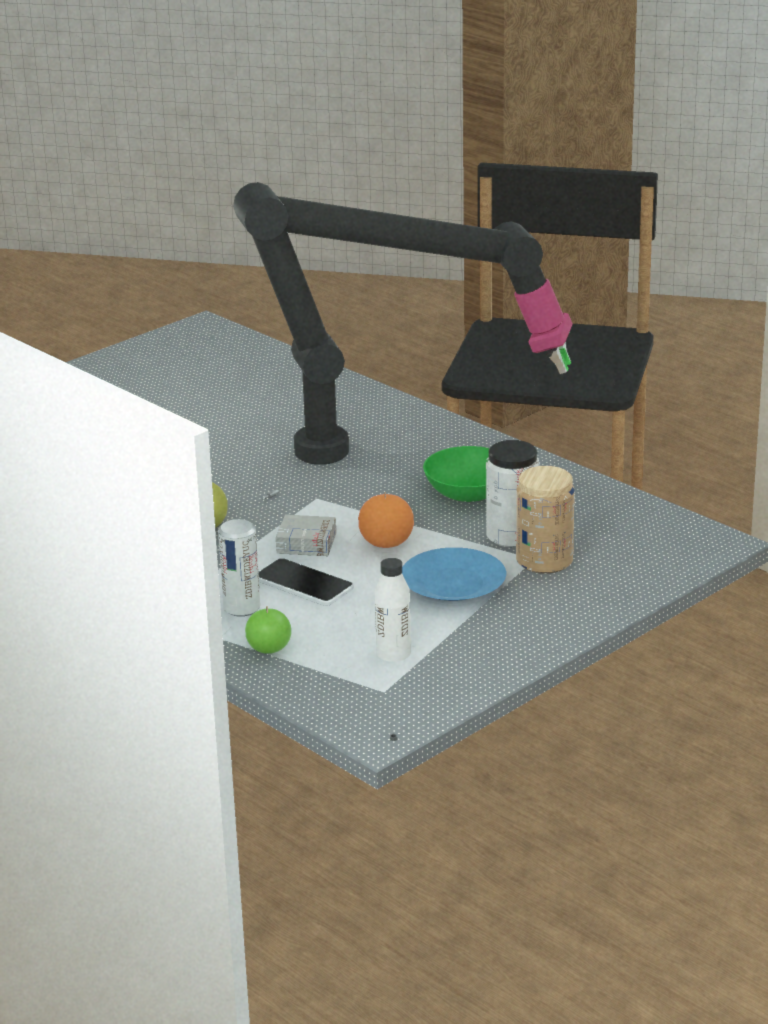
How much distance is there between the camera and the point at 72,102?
660.8 cm

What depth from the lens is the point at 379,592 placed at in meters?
2.87

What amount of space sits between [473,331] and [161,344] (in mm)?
1328

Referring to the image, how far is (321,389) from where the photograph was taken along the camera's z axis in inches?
133.74

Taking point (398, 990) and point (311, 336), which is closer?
point (311, 336)

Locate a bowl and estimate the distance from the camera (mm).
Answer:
(458,472), 3380 mm

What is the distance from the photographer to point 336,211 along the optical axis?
328.8 centimetres

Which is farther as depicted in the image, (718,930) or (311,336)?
(718,930)

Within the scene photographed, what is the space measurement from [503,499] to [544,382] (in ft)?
5.52

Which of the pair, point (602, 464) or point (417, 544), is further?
point (602, 464)

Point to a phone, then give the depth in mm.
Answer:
(304, 582), 3089 mm

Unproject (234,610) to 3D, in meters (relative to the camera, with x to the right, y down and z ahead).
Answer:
(-0.213, 0.141, 3.016)

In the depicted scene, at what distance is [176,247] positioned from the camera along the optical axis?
22.167 feet

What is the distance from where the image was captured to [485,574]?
10.165 ft

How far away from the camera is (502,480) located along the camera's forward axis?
10.262 ft

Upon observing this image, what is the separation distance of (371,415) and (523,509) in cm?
59.7

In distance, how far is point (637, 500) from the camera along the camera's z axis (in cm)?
330.7

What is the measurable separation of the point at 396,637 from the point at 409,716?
14.2 cm

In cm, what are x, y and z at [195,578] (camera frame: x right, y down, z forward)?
(-20.9, 7.4, 234.3)
